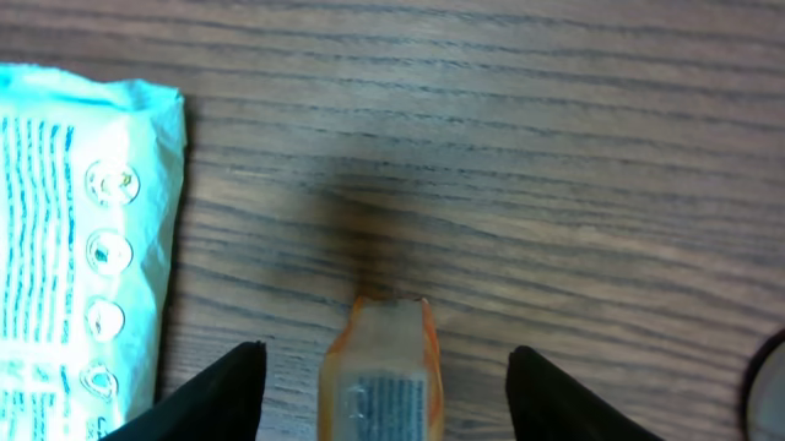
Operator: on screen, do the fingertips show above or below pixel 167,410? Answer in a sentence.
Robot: In the image, the fingertips are above pixel 167,410.
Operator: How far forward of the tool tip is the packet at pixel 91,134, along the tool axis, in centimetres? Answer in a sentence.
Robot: Looking down the gripper's axis, the fingertips are behind the packet at pixel 91,134 by 3.0 centimetres.
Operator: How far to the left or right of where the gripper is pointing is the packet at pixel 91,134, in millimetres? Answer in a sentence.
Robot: Compared with the fingertips, the packet at pixel 91,134 sits off to the side by 78 millimetres left.
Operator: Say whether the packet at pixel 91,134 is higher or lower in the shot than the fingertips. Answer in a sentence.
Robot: In the shot, the packet at pixel 91,134 appears higher than the fingertips.
